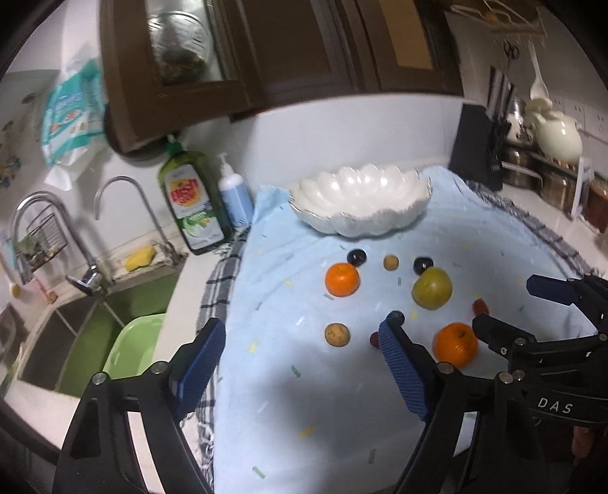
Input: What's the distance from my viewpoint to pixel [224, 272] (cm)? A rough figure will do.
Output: around 40cm
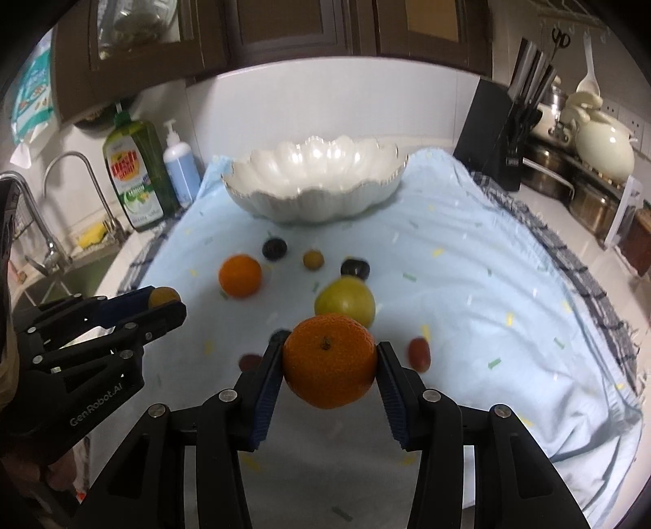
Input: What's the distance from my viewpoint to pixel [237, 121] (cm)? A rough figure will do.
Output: around 41cm
